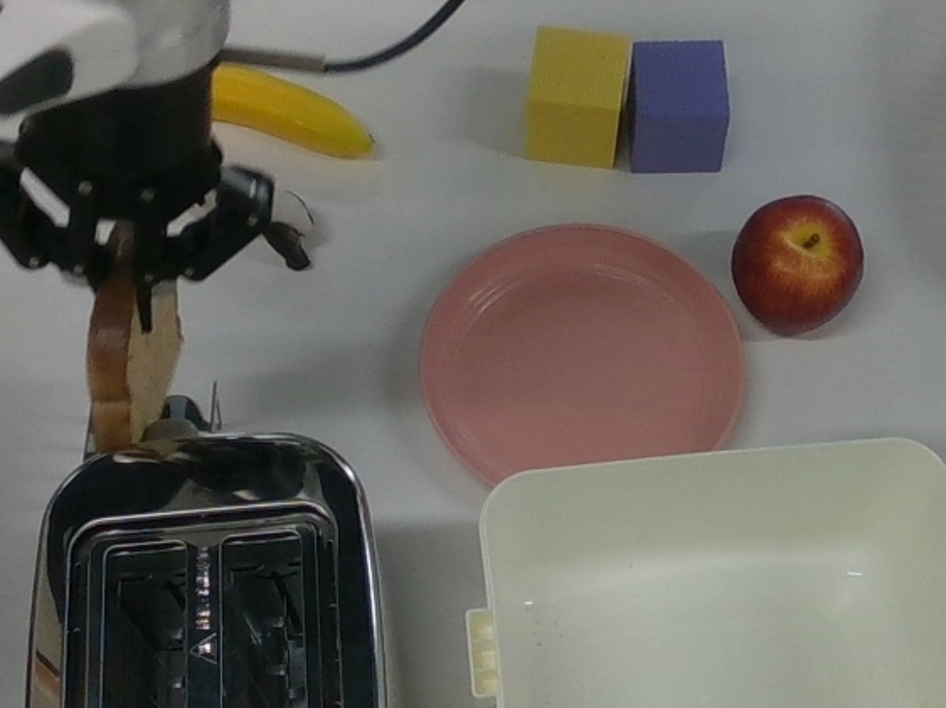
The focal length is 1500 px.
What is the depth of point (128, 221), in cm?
66.3
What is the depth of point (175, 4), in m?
0.544
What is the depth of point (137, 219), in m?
0.655
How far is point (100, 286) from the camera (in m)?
0.704
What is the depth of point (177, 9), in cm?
54.6
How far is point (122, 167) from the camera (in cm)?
60.4
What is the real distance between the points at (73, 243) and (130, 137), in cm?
9.2
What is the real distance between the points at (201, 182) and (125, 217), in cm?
4.2
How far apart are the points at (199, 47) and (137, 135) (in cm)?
4.7
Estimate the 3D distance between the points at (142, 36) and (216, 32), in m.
0.037
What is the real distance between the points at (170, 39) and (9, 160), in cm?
12.8
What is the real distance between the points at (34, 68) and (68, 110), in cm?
5.3
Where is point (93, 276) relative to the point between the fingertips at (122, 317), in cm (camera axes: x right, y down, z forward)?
-0.1, -1.5, -4.1
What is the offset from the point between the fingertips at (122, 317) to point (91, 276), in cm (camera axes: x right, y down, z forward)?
-0.2, -1.5, -4.1
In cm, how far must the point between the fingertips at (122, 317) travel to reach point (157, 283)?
4.6
